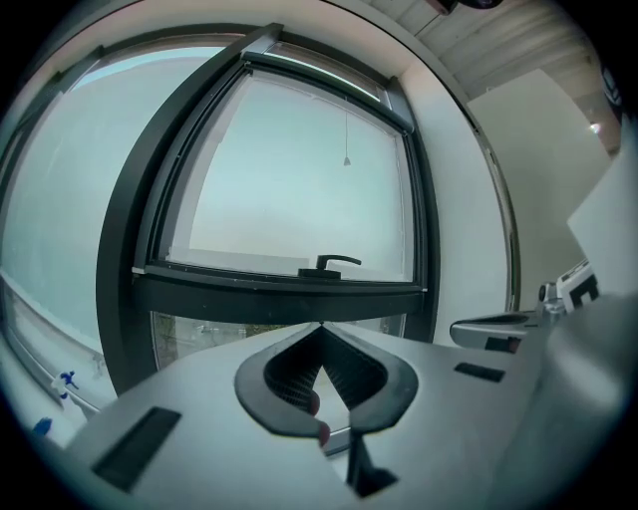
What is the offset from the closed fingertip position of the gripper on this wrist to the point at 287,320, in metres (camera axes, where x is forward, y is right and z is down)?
(0.204, -0.077, 0.097)

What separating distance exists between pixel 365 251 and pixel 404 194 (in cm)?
36.0

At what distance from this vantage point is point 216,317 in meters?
0.261

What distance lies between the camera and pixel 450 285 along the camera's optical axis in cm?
44.4

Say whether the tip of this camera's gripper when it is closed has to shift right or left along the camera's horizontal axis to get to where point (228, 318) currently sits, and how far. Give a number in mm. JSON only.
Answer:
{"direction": "left", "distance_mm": 194}

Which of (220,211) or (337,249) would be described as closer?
(220,211)

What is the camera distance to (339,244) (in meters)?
0.443

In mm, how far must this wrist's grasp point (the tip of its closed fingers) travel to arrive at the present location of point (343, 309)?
281

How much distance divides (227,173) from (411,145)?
2.593 feet

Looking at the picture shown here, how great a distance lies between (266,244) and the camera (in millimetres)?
368

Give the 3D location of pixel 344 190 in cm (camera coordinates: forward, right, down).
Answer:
(46.7, 8.4, -20.3)

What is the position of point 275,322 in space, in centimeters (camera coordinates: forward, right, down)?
(30.4, -9.4, 15.2)

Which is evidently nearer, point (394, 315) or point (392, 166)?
point (394, 315)

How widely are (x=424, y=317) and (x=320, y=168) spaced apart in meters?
0.658

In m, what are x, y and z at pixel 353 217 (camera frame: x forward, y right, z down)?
(0.472, 0.112, -0.114)

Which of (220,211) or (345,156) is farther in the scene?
(345,156)

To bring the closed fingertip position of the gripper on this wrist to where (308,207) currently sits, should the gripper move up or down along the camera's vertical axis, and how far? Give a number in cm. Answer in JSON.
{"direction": "up", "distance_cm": 18.2}

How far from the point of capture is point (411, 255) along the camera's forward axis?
53.7cm

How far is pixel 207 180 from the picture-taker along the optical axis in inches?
12.56

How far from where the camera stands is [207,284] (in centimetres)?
25.9

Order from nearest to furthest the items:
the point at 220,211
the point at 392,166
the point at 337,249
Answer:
the point at 220,211 < the point at 337,249 < the point at 392,166

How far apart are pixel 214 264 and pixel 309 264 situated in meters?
0.239

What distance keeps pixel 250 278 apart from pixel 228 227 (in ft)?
0.478

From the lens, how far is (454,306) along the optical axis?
41.4cm

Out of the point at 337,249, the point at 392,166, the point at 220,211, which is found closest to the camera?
the point at 220,211

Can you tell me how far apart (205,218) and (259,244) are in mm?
152

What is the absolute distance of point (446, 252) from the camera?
1.568 ft
